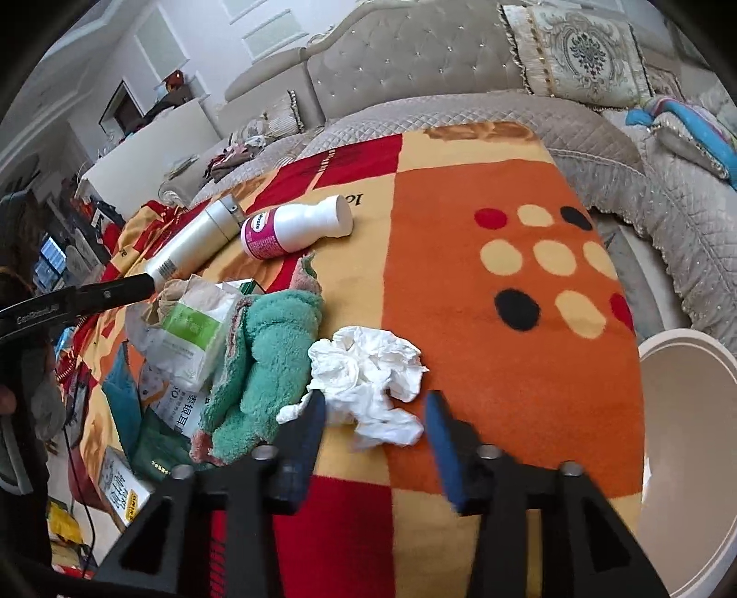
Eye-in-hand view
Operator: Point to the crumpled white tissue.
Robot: (368, 382)
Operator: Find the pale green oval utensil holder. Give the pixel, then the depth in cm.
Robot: I can't find the pale green oval utensil holder in this picture.
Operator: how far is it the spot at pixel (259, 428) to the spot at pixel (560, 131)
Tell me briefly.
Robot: The distance from the spot at pixel (259, 428) to the spot at pixel (560, 131) is 105.2 centimeters.
